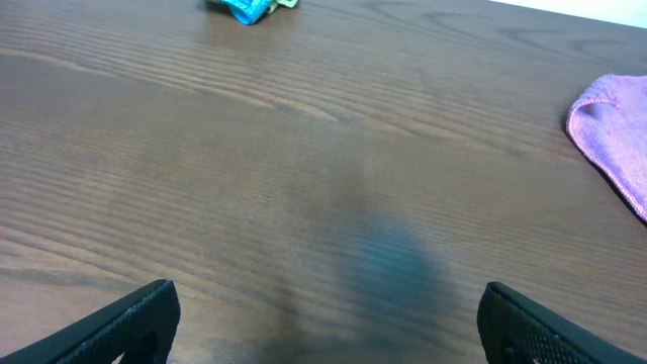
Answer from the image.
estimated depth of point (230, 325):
189 mm
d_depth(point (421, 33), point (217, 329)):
234 mm
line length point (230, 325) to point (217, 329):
7 mm
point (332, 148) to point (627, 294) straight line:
238 mm
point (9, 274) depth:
193 mm
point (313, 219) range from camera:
237 mm
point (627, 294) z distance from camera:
227 mm
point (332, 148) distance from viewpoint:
282 mm
